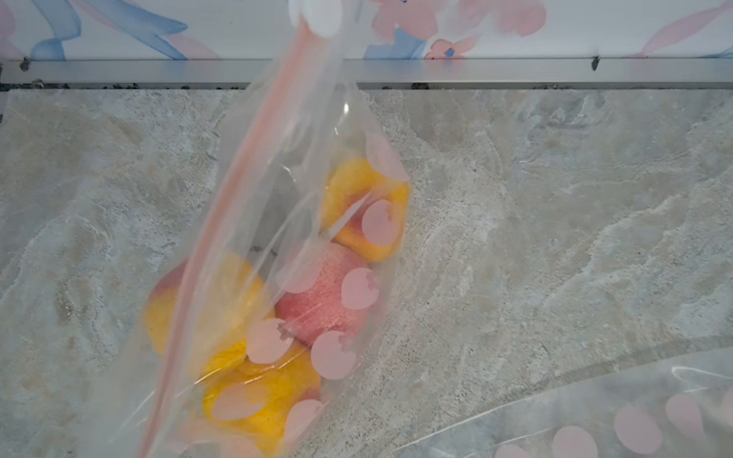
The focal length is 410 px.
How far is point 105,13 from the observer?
0.324 m

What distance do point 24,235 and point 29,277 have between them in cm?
3.2

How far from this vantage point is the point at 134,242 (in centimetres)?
30.1

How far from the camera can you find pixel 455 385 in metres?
0.265

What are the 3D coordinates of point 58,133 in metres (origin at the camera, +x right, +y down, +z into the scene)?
(-0.247, -0.071, 0.328)

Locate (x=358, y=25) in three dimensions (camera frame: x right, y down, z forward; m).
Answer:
(-0.007, -0.149, 0.327)

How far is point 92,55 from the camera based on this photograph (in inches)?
14.22

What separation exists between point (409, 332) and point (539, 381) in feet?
0.294

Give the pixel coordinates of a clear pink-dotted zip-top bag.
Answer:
(293,288)

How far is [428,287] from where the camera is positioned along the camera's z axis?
28.4 cm

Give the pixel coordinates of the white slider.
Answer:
(317,8)

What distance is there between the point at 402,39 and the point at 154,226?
0.238 m

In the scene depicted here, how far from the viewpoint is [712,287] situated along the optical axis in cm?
27.8

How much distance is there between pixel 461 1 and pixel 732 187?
0.234m

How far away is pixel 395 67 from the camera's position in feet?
1.107

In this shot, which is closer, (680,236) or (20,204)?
(680,236)

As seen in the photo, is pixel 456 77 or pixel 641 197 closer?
pixel 641 197

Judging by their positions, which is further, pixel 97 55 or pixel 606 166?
pixel 97 55

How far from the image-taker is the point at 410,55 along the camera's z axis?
0.351 m
